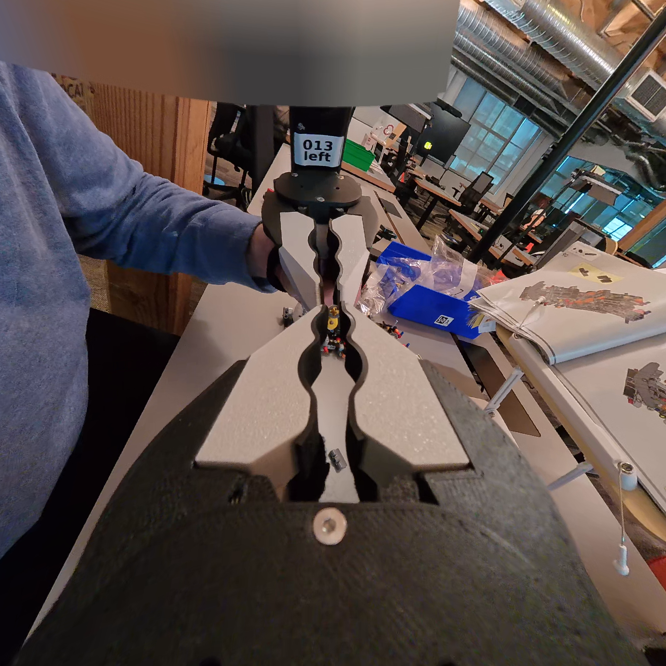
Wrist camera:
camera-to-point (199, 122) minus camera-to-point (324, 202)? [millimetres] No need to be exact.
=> 383 mm
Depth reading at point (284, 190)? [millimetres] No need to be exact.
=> 224 mm
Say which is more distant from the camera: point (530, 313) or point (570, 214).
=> Point (570, 214)
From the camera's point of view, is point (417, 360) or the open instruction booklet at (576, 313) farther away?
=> The open instruction booklet at (576, 313)
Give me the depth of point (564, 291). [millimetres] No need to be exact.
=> 445 mm
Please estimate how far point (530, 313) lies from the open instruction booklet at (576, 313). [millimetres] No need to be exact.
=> 55 mm
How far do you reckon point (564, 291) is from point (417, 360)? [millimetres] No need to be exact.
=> 495 mm
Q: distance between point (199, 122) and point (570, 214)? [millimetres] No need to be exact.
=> 5930 mm
